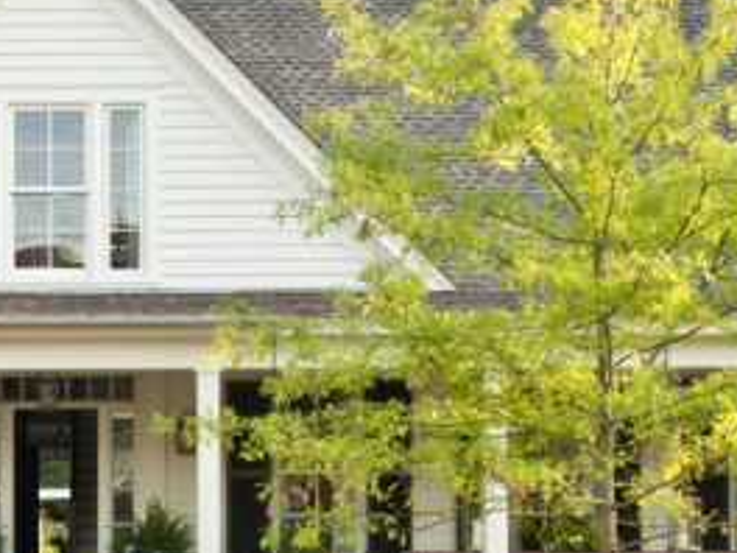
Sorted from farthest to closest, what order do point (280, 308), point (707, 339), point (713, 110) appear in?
1. point (280, 308)
2. point (707, 339)
3. point (713, 110)

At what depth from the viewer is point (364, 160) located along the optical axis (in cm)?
1095

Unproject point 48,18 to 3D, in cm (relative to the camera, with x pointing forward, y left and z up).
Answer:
(1698, 309, 252)

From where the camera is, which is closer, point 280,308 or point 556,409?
point 556,409

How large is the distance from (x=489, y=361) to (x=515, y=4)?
2.14 m

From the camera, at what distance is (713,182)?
10447 millimetres

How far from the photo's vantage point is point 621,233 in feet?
34.7

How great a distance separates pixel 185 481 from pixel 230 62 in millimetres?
4181

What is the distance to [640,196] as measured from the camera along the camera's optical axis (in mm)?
10422

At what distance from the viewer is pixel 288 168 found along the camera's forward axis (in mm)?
17149

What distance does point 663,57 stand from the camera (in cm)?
1085

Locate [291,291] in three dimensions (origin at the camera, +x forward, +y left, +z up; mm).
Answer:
(17013, 738, -146)

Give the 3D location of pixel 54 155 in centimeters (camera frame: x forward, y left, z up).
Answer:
(1704, 305, 120)

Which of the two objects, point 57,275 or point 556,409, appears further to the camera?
point 57,275

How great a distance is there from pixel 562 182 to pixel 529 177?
7.99 metres

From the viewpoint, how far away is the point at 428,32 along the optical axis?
35.9ft

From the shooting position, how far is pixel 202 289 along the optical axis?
16931mm

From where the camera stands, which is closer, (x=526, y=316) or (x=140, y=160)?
(x=526, y=316)

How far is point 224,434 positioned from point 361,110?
223cm

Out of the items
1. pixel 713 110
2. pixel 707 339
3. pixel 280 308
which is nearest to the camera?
pixel 713 110

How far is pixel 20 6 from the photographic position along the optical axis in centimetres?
1694

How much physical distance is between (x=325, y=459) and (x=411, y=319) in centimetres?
100

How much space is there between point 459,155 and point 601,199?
906 mm
